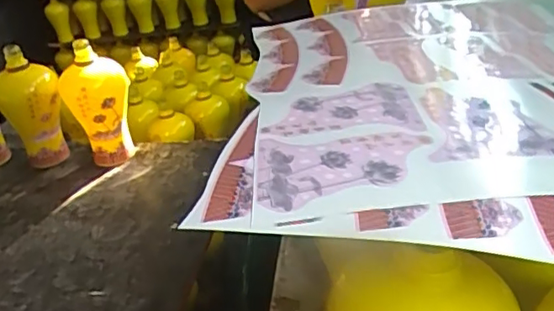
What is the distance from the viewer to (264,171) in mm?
376

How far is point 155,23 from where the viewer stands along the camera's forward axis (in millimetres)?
2013

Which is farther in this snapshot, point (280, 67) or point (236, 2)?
point (236, 2)

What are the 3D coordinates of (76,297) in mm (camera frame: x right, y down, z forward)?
(-250, 178, 707)

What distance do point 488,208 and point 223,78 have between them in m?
1.124

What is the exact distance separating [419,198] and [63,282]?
56.3 cm

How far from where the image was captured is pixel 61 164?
98.1 cm

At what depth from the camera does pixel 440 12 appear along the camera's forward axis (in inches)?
24.50

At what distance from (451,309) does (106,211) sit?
66.9 cm

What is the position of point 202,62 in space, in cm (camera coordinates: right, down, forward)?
(-18.1, -22.5, 138.0)

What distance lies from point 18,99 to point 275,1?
621mm

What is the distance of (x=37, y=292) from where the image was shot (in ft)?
2.326

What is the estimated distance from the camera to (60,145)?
0.980m

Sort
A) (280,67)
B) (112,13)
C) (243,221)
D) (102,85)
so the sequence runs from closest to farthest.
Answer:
(243,221) < (280,67) < (102,85) < (112,13)

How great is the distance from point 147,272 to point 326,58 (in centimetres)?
37.6

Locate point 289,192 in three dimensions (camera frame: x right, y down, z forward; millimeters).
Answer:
(8, 22, 346)

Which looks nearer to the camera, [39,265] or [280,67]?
[280,67]

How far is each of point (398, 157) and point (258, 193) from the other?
92 millimetres

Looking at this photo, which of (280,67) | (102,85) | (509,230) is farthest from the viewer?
(102,85)

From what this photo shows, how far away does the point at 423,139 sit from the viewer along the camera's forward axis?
38.4 cm

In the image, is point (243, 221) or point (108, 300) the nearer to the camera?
point (243, 221)

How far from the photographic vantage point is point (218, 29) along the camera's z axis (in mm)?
1946
